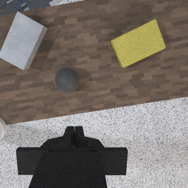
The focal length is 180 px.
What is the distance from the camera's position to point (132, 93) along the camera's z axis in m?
0.498

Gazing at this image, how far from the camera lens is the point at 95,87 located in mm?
487

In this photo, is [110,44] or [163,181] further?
[163,181]

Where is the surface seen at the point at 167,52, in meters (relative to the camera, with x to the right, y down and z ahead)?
(0.193, -0.109, 0.477)

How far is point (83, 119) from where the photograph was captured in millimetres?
508

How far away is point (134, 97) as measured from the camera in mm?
501

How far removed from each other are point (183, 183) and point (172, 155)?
11.1cm

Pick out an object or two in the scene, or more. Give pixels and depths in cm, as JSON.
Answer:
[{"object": "ball", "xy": [67, 80], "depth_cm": 41.4}, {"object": "box", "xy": [22, 41], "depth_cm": 40.2}, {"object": "sponge", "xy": [138, 43], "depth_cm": 43.2}]

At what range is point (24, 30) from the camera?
0.396 m

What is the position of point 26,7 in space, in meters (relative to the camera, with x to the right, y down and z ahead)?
(-0.451, -0.575, 1.141)

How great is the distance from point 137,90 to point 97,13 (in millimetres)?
228

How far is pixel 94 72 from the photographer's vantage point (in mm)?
477

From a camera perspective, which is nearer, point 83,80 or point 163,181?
point 83,80

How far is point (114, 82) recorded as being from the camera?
487mm

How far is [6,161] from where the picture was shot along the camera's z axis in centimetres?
52.6

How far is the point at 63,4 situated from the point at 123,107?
12.44 inches

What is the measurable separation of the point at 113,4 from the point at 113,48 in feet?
0.351
